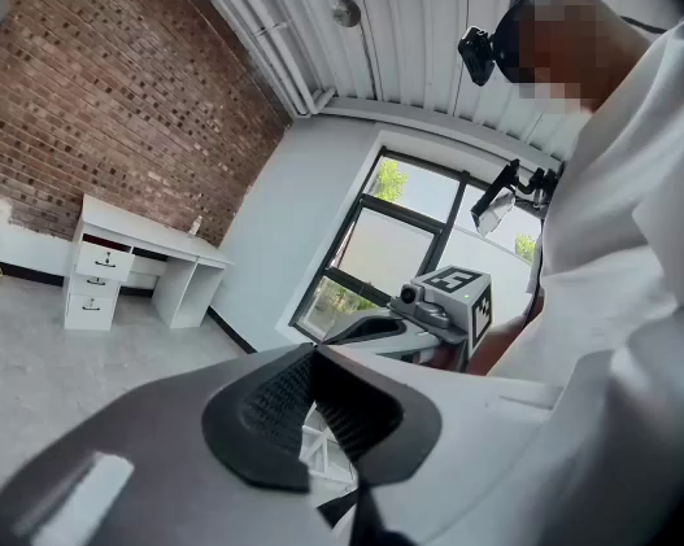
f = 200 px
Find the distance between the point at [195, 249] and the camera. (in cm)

127.4 cm

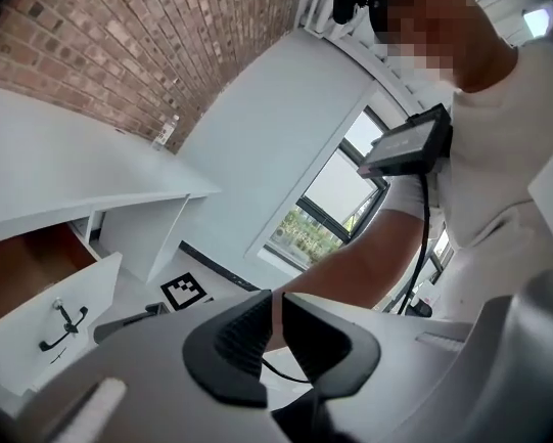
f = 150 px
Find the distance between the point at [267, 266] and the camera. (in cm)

149.5 cm

